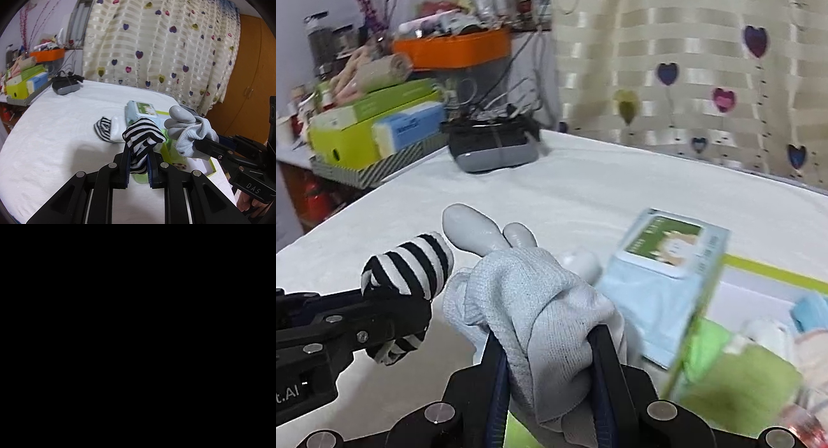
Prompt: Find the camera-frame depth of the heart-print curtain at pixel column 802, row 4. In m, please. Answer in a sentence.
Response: Relative to the camera, the heart-print curtain at pixel column 802, row 4 sits at a depth of 0.491m.

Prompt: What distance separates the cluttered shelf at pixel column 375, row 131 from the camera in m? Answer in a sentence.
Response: The camera sees the cluttered shelf at pixel column 375, row 131 at a depth of 0.682m.

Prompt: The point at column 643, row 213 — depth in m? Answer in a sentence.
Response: The photo places the point at column 643, row 213 at a depth of 0.390m.

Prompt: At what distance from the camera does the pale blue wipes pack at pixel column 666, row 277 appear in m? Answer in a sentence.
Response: In camera coordinates, the pale blue wipes pack at pixel column 666, row 277 has a depth of 0.283m.

